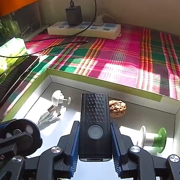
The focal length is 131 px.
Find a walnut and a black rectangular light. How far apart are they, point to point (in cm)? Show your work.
Walnut: at (117, 108), depth ~ 17.5 cm
Black rectangular light: at (94, 125), depth ~ 10.9 cm
Gap across the image ~ 3.2 cm
Depth gap = 17.5 - 10.9 = 6.6 cm
Straight-line distance = sqrt(gap across the image**2 + depth gap**2) = sqrt(3.2**2 + 6.6**2) = 7.3 cm
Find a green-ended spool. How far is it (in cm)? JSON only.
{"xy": [152, 138], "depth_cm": 13.3}
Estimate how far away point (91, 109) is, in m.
0.119
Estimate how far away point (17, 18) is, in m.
0.386
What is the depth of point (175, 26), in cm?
36.4
